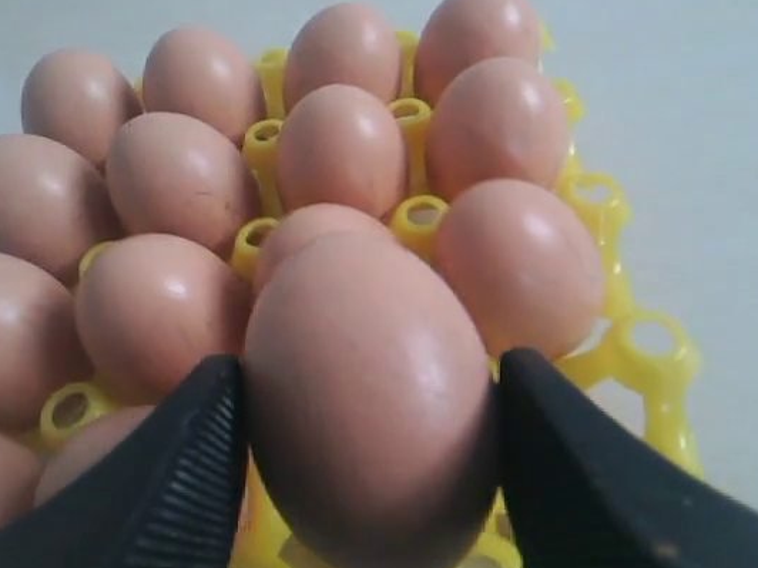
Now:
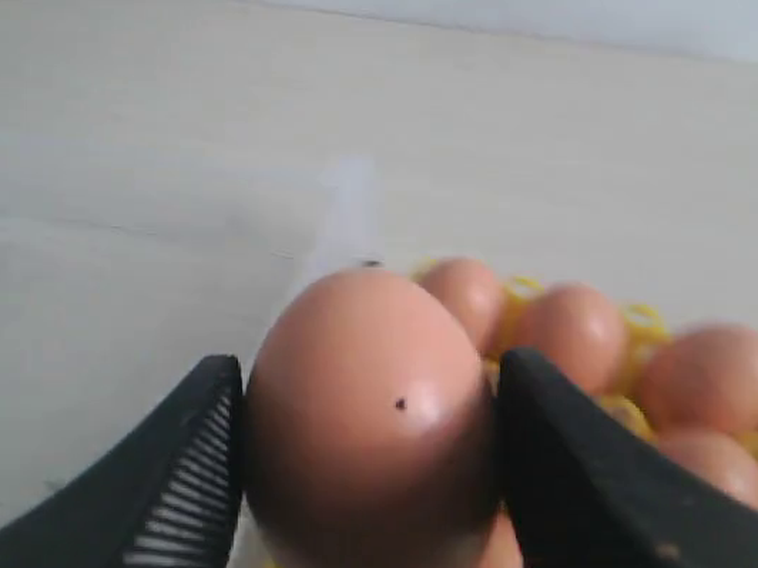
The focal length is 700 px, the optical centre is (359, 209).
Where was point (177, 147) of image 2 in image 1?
out of view
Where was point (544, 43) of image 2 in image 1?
out of view
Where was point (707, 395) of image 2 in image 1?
[318, 69]
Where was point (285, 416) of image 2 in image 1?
moved
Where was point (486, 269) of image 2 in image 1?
[90, 54]
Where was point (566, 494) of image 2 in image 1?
on the gripper
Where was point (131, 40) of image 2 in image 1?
out of view
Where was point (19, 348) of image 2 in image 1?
out of view
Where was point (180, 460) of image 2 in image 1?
on the gripper
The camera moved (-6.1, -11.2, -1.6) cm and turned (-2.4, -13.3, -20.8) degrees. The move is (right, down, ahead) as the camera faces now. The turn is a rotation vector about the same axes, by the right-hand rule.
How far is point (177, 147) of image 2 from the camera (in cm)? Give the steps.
In image 1: out of view, so can't triangulate
Estimated depth ~ 45.1 cm
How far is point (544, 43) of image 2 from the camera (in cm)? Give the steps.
In image 1: out of view, so can't triangulate
Estimated depth ~ 50.0 cm
